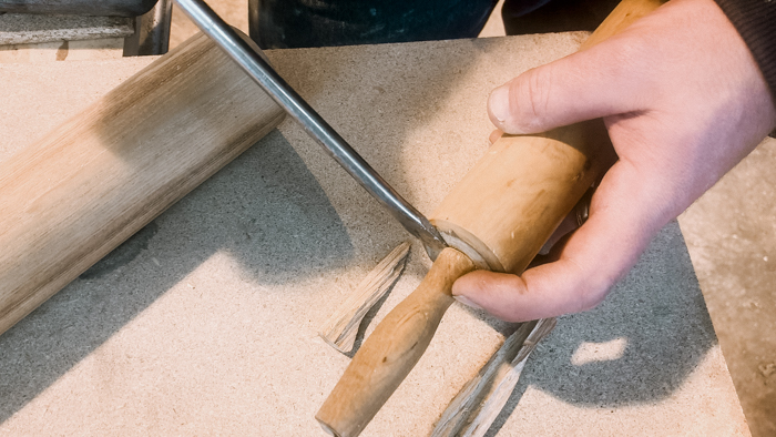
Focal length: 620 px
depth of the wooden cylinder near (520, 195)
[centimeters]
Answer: Its depth is about 25 centimeters.
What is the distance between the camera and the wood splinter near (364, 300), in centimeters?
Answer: Approximately 30 centimeters.
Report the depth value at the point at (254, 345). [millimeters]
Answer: 293 millimeters or so.
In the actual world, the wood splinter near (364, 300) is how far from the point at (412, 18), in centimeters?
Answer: I'd say 20 centimeters.
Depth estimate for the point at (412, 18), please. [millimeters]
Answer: I'd estimate 405 millimeters.
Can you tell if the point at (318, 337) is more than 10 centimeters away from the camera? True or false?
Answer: True
